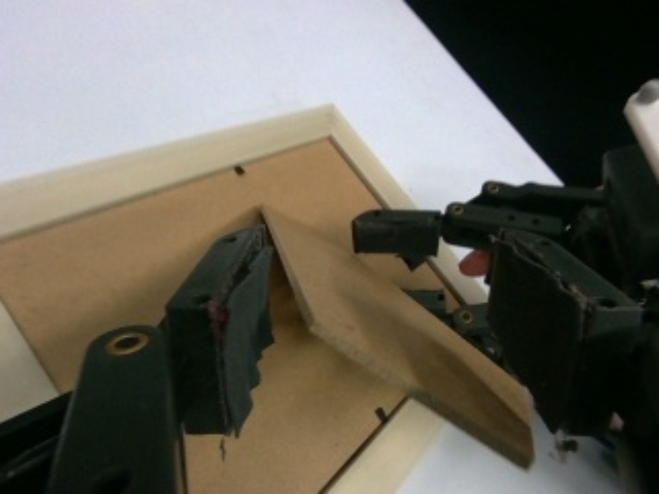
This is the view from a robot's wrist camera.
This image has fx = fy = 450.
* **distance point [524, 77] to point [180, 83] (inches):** 15.6
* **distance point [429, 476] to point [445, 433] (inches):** 1.0
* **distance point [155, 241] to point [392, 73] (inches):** 12.0
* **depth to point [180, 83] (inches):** 11.2
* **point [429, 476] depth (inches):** 8.9
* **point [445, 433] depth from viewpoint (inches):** 9.6
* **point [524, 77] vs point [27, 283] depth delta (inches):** 13.0
